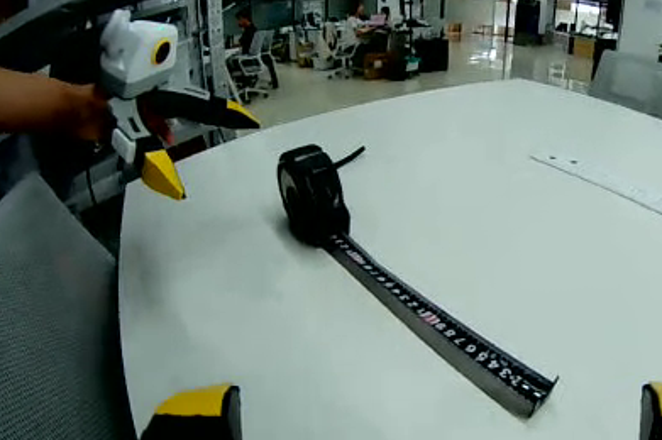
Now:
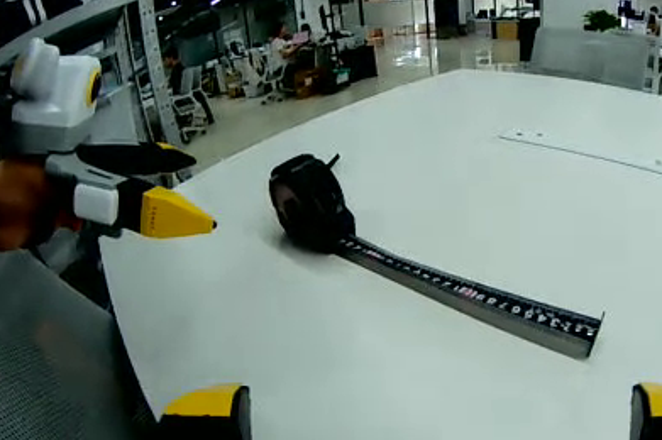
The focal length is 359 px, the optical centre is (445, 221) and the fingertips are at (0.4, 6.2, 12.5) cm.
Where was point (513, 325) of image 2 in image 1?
[464, 365]
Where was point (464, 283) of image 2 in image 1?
[430, 307]
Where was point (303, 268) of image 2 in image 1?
[291, 256]
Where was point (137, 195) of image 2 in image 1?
[143, 154]
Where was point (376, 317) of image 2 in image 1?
[344, 323]
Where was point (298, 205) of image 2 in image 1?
[296, 194]
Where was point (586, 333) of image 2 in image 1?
[533, 392]
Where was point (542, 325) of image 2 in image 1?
[491, 373]
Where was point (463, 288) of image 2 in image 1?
[427, 312]
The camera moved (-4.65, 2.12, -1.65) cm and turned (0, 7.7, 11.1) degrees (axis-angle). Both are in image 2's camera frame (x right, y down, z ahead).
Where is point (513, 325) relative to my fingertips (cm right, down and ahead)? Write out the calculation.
Match in image 1: (464, 365)
Lens distortion: small
Corrected for the turn = (464, 365) rotated by (0, -7.7, -11.1) degrees = (443, 363)
Parallax in x = 443 - 513 = -70 px
Pixels from centre = 443 - 445 = -2 px
Depth = (focal length · move right - pixels from centre · move ahead) / parallax = (359 · (-4.65) - (-2) · (-1.65)) / (-70) = (-1669.35 - 3.3) / (-70) = -1672.65 / (-70) = 23.9 cm
Right of the camera ≈ 4.7 cm
Down from the camera ≈ 7.3 cm
From the fingertips = (right, down, depth) - fingertips = (4.7, 7.3, 23.9) - (0.4, 6.2, 12.5) = (4.3, 1.1, 11.4) cm
Between the fingers? no
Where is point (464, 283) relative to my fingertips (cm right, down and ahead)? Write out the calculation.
Match in image 1: (430, 307)
Lens distortion: small
Corrected for the turn = (430, 307) rotated by (0, -7.7, -11.1) degrees = (399, 314)
Parallax in x = 399 - 464 = -65 px
Pixels from centre = 399 - 445 = -46 px
Depth = (focal length · move right - pixels from centre · move ahead) / parallax = (359 · (-4.65) - (-46) · (-1.65)) / (-65) = (-1669.35 - 75.9) / (-65) = -1745.25 / (-65) = 26.9 cm
Right of the camera = (x - centre x) · depth / focal length = (464 - 445) · 26.9 / 359 = 1.4 cm
Down from the camera = (y - centre y) · depth / focal length = (283 - 221) · 26.9 / 359 = 4.6 cm
From the fingertips = (right, down, depth) - fingertips = (1.4, 4.6, 26.9) - (0.4, 6.2, 12.5) = (1.0, -1.6, 14.4) cm
Between the fingers? no
